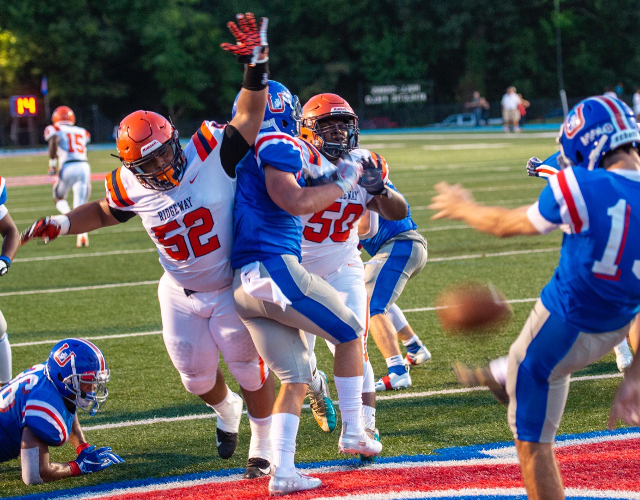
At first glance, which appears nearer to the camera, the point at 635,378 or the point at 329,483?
the point at 635,378

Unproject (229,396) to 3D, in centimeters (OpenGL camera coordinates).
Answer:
(-50, -81, -910)

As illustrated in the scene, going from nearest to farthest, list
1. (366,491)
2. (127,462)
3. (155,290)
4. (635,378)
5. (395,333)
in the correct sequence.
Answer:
(635,378) < (366,491) < (127,462) < (395,333) < (155,290)

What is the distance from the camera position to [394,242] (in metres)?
11.5

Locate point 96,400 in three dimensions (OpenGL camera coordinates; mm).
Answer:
(-1170, -786, -8610)

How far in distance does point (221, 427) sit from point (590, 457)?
2.00 m

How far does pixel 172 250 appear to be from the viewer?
8.02 meters

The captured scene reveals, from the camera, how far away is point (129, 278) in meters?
19.8

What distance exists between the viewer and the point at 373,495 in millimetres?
7429

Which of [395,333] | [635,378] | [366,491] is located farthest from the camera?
[395,333]

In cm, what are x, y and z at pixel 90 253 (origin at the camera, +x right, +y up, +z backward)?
(-330, -5, -2361)

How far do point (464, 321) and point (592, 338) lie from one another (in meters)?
1.57

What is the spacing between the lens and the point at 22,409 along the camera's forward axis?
8415 mm

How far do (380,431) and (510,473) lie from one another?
1745 mm

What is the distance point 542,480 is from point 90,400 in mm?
3101

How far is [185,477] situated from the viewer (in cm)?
832

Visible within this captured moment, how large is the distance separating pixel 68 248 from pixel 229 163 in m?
17.4

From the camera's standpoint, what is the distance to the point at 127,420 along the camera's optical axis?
33.8 ft

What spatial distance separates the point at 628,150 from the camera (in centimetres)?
616

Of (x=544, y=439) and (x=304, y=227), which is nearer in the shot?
(x=544, y=439)

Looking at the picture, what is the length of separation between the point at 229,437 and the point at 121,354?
460 centimetres

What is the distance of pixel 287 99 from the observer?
8.61m

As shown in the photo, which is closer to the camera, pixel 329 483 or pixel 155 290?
pixel 329 483
